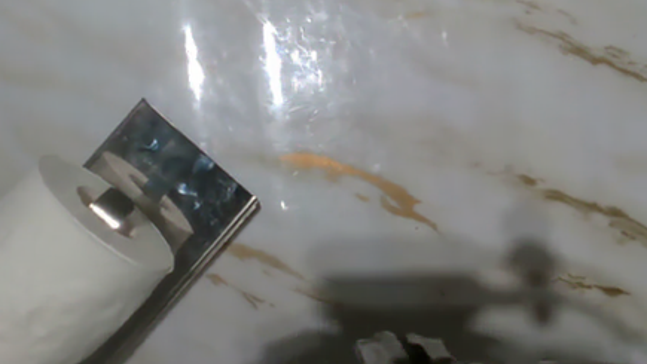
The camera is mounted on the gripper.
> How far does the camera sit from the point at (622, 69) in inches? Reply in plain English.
It's roughly 17.1 in from the lens.
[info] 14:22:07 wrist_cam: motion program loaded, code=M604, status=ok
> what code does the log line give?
the code is M604.
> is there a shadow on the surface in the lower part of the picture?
yes, there's a dark shadow on it.
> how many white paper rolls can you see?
just one
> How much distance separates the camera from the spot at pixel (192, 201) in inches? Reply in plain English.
It's about 16.7 in away.
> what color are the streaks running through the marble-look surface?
they're a golden brown color.
